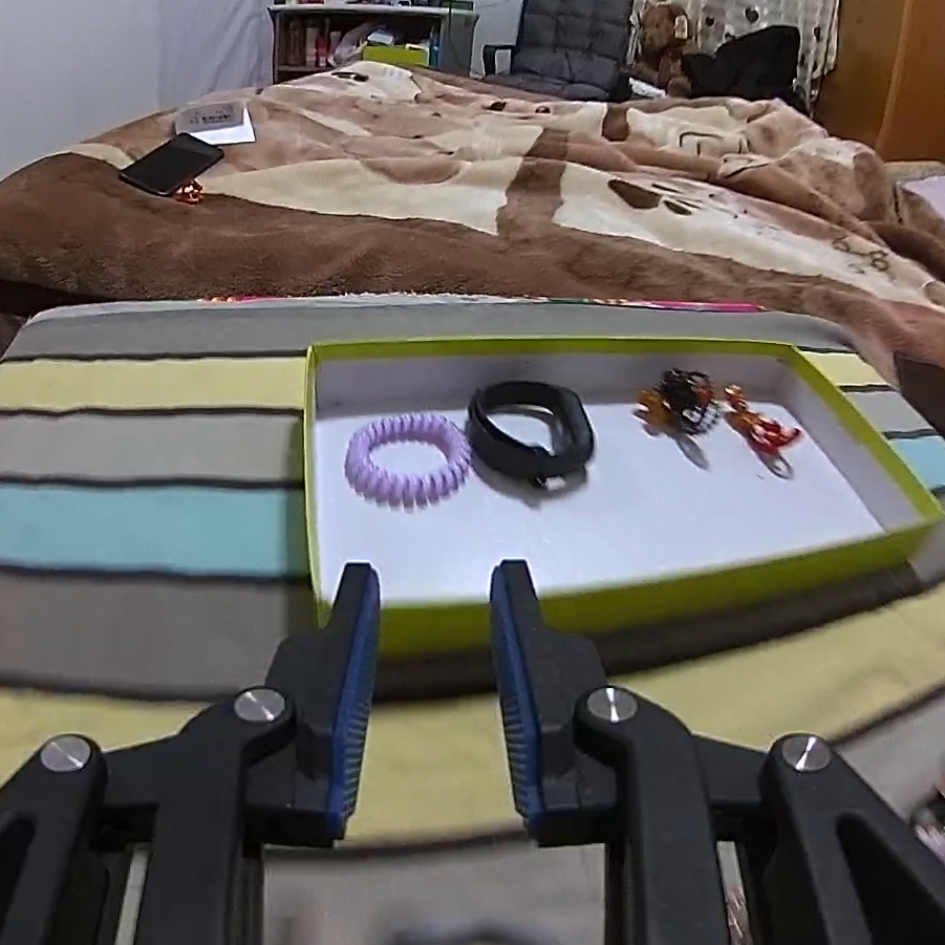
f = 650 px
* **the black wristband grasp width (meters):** 0.055
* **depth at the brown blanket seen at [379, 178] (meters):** 0.796
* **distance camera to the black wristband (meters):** 0.276
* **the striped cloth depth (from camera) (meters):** 0.219
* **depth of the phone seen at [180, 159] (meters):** 0.773
